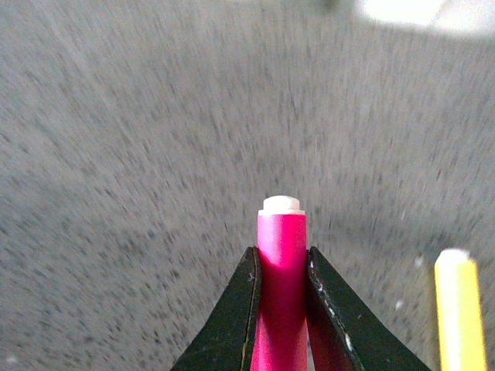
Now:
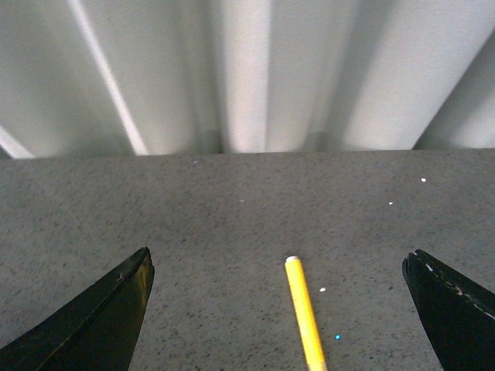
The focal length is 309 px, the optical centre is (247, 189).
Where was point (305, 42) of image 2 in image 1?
out of view
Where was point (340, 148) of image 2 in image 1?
out of view
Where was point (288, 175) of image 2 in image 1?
[470, 80]
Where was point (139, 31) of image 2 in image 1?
out of view
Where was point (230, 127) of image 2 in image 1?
out of view
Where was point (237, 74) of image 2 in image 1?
out of view
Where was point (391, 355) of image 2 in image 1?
out of view
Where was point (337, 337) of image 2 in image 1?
out of view
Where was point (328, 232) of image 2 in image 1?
out of view
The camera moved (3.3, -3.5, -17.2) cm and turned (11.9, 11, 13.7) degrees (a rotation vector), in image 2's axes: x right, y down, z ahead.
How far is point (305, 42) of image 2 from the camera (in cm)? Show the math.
Same point in image 1: out of view, so can't triangulate
Depth ≈ 29.2 cm
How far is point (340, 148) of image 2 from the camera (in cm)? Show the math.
Same point in image 1: out of view, so can't triangulate
Depth ≈ 45.5 cm
